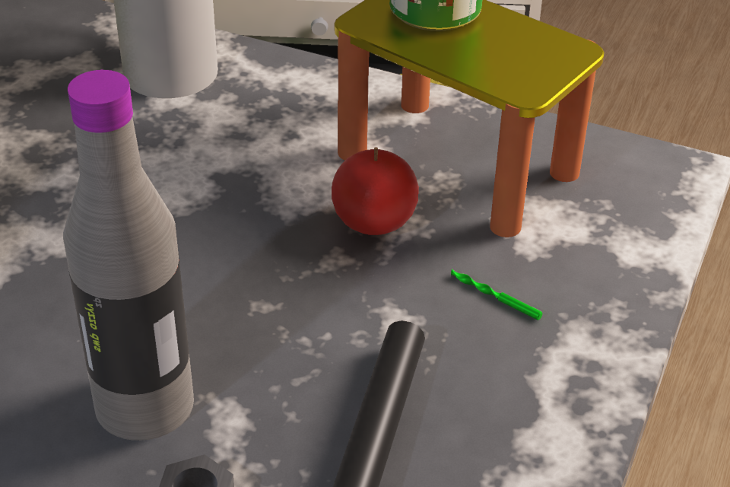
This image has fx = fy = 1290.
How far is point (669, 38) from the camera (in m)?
2.822
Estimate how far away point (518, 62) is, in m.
0.874
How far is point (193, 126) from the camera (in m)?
1.000
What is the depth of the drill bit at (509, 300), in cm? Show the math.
Real size ≈ 7.0 cm
Edge pixels: (451, 271), (541, 316)
Size in pixels = √((541 - 451)² + (316 - 271)²) = 101 px
Distance = focal length · real size / size in pixels = 1290 · 7.0 / 101 = 89.4 cm
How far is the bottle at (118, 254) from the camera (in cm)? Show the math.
Real size ≈ 5.9 cm
Edge pixels: (67, 261), (177, 248)
Size in pixels = √((177 - 67)² + (261 - 248)²) = 111 px
Distance = focal length · real size / size in pixels = 1290 · 5.9 / 111 = 68.6 cm
